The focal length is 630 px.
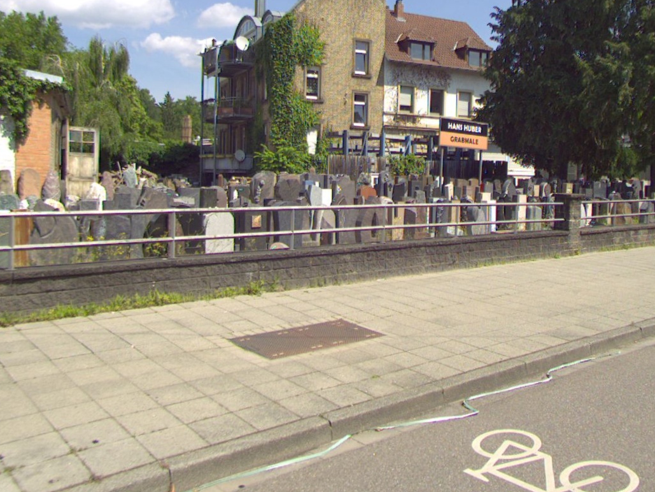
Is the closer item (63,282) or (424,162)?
(63,282)

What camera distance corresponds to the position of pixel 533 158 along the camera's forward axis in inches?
1279

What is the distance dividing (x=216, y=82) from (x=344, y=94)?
834 cm

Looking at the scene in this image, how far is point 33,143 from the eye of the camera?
644 inches

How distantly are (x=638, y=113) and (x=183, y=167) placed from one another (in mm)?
33635

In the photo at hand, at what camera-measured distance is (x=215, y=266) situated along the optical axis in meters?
6.67

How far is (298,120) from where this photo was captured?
36360 mm

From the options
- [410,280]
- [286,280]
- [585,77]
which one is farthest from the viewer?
[585,77]

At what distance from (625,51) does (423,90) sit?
723 inches

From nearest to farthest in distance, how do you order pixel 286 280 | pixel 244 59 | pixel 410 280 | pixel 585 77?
pixel 286 280 → pixel 410 280 → pixel 585 77 → pixel 244 59

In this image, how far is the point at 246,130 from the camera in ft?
131

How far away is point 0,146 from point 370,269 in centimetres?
1183

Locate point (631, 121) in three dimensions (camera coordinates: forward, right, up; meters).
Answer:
(21.97, 10.82, 4.24)

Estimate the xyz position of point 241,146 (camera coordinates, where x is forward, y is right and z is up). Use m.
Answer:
(42.77, -5.85, 6.56)

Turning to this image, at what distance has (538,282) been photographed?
8.20 meters

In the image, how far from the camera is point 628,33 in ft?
75.1

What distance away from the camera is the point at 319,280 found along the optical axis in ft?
24.8

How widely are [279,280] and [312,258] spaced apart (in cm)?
49

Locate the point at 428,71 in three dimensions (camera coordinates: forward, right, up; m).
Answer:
(39.68, 6.47, 10.78)

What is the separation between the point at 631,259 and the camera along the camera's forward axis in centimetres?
1044

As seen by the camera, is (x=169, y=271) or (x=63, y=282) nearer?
(x=63, y=282)

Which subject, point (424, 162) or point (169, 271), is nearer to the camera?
point (169, 271)

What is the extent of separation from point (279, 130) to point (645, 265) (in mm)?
27800
